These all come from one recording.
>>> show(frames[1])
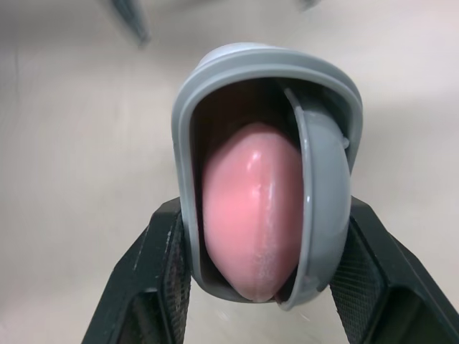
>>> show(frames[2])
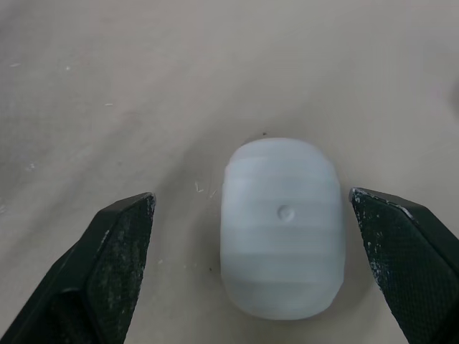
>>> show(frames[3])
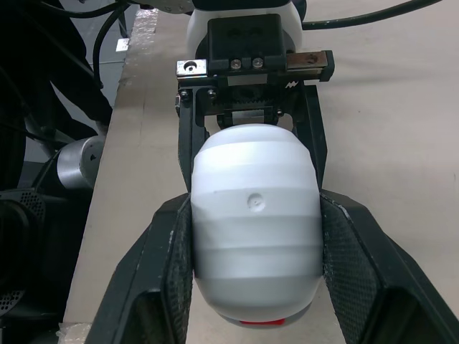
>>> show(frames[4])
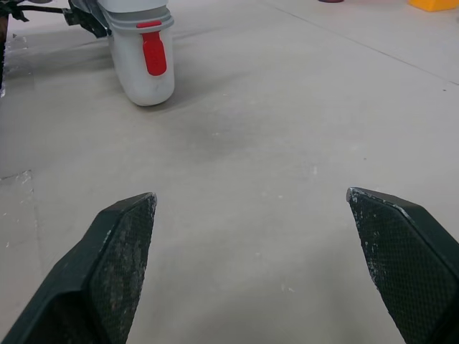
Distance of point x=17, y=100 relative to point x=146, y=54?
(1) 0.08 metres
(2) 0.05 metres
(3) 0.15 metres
(3) 0.15 metres
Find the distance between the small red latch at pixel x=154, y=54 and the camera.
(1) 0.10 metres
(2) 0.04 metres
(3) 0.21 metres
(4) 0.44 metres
(3) 0.21 metres
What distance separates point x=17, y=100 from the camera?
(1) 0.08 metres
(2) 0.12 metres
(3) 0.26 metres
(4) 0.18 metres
(3) 0.26 metres
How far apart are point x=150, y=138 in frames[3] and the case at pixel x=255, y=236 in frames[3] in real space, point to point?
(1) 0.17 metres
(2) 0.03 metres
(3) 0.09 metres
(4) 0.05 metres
(1) 0.17 metres
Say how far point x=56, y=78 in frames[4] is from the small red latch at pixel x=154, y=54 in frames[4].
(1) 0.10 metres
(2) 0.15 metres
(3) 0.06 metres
(2) 0.15 metres
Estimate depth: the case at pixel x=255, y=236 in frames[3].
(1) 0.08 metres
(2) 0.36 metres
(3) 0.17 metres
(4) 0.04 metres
(1) 0.08 metres
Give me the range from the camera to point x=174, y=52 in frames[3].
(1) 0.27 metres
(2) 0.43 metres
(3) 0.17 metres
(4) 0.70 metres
(1) 0.27 metres
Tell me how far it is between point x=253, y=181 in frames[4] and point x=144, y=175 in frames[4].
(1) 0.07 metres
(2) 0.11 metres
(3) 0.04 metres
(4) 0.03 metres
(1) 0.07 metres
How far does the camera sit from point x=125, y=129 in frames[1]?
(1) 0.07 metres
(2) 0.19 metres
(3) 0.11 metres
(2) 0.19 metres
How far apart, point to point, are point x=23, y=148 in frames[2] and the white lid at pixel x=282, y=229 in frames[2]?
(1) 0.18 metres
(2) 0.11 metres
(2) 0.11 metres
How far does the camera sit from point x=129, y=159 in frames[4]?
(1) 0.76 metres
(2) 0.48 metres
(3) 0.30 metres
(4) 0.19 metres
(4) 0.19 metres
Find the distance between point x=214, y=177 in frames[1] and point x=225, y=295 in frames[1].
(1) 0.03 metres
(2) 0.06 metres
(1) 0.03 metres
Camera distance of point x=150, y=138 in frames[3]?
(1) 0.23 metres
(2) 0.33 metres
(1) 0.23 metres
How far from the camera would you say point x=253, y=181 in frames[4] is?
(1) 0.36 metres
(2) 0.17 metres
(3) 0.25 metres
(2) 0.17 metres
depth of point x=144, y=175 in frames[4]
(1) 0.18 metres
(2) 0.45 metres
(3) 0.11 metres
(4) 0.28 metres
(1) 0.18 metres
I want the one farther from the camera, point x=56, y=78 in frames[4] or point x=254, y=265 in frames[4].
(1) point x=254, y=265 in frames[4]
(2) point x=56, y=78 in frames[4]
(2) point x=56, y=78 in frames[4]
